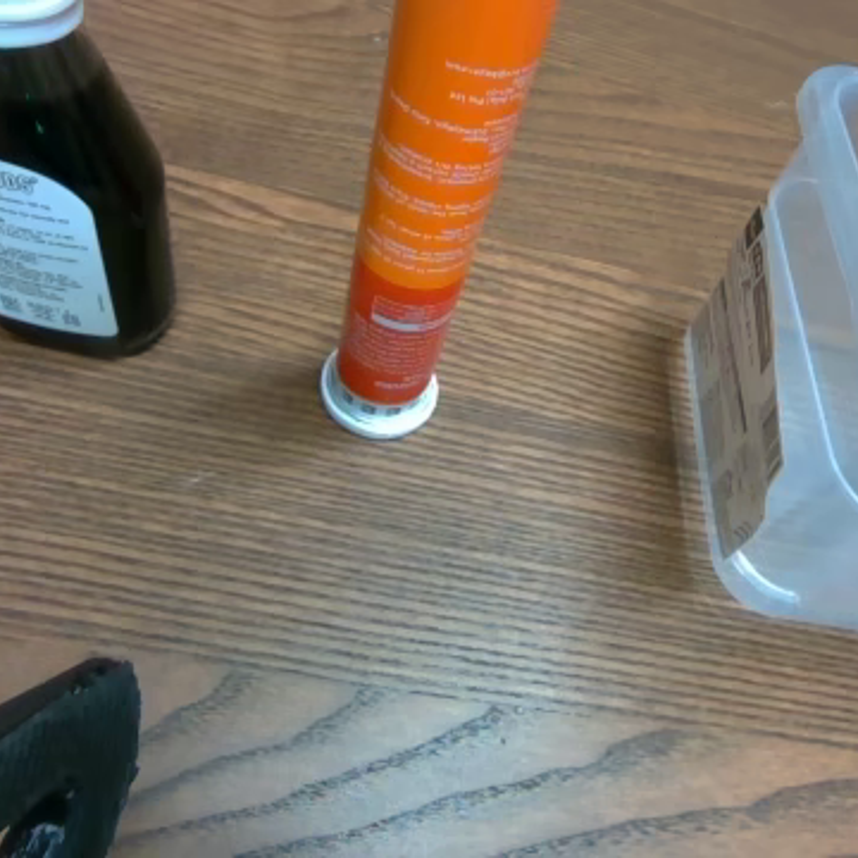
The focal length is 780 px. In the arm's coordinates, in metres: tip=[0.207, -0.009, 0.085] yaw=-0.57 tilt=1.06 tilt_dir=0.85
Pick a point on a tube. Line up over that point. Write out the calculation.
Tube: at (468, 44)
Going straight down, the gripper lands at: (380, 808)
Error right in the picture ≈ -0.014 m, after correcting for the viewing angle (in raw pixels, the point is right of the landing spot)
Error up in the picture ≈ 0.099 m
Picture right, in the arm's axes = (cos(yaw), sin(yaw)) = (cos(-0.57), sin(-0.57)) = (0.842, -0.540)
Picture up, in the arm's axes = (-sin(yaw), cos(yaw)) = (0.540, 0.842)
Move = error right · picture right + error up · picture up = -0.014 · (0.842, -0.540) + 0.099 · (0.540, 0.842) = (0.042, 0.091) m
Target = tip + move = (0.207, -0.009) + (0.042, 0.091) = (0.249, 0.082) m
Length of the move = √(0.042² + 0.091²) = 0.100 m
Already lined up (within 0.02 m)? 0.100 ≥ 0.02, so no
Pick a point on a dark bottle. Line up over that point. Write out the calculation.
Dark bottle: at (34, 156)
Going straight down, the gripper lands at: (380, 808)
Error right in the picture ≈ -0.092 m
Error up in the picture ≈ 0.107 m
Picture right, in the arm's axes = (cos(yaw), sin(yaw)) = (cos(-0.57), sin(-0.57)) = (0.842, -0.540)
Picture up, in the arm's axes = (-sin(yaw), cos(yaw)) = (0.540, 0.842)
Move = error right · picture right + error up · picture up = -0.092 · (0.842, -0.540) + 0.107 · (0.540, 0.842) = (-0.020, 0.140) m
Target = tip + move = (0.207, -0.009) + (-0.020, 0.140) = (0.187, 0.131) m
Length of the move = √((-0.020)² + 0.140²) = 0.141 m
Already lined up (within 0.02 m)? 0.141 ≥ 0.02, so no
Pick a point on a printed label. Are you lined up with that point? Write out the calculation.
Printed label: at (732, 325)
Going straight down, the gripper lands at: (380, 808)
Error right in the picture ≈ 0.084 m
Error up in the picture ≈ 0.128 m
Picture right, in the arm's axes = (cos(yaw), sin(yaw)) = (cos(-0.57), sin(-0.57)) = (0.842, -0.540)
Picture up, in the arm's axes = (-sin(yaw), cos(yaw)) = (0.540, 0.842)
Move = error right · picture right + error up · picture up = 0.084 · (0.842, -0.540) + 0.128 · (0.540, 0.842) = (0.140, 0.062) m
Target = tip + move = (0.207, -0.009) + (0.140, 0.062) = (0.347, 0.053) m
Length of the move = √(0.140² + 0.062²) = 0.153 m
Lined up (within 0.02 m)? 0.153 ≥ 0.02, so no
